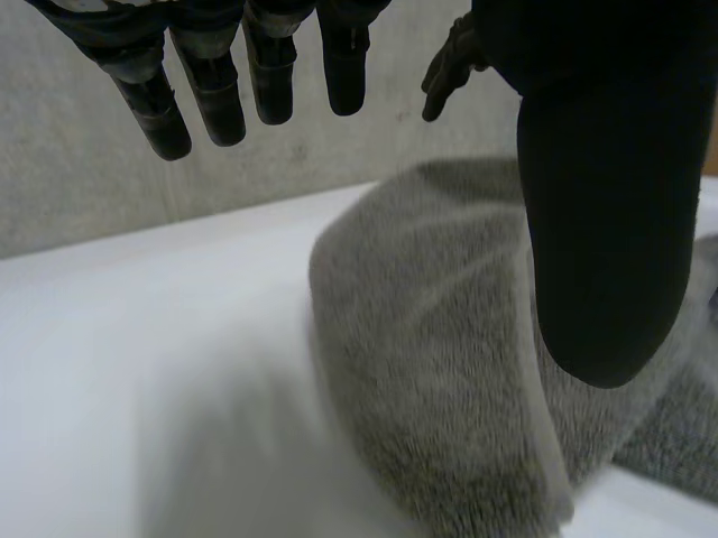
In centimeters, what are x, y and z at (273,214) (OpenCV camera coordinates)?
(-13.0, -8.7, 66.1)

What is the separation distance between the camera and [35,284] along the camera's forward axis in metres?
0.497

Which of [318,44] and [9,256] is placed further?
[318,44]

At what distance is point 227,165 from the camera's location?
2.220 feet

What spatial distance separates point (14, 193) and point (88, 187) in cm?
8.3

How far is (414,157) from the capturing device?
2.733 feet

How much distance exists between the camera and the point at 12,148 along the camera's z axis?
54.8 centimetres

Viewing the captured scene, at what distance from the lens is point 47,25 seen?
0.531 m

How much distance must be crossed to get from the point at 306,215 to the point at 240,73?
23.3 cm

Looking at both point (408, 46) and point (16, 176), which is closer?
point (16, 176)

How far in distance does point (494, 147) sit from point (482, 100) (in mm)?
100

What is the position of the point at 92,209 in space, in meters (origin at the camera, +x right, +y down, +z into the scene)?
(-0.372, -0.089, 0.608)

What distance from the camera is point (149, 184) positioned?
633mm

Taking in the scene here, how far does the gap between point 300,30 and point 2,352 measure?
1.868ft

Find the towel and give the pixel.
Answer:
(438, 371)

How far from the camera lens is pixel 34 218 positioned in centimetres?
57.9

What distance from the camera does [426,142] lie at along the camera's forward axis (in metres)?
0.836

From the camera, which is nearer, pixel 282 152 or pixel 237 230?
pixel 237 230
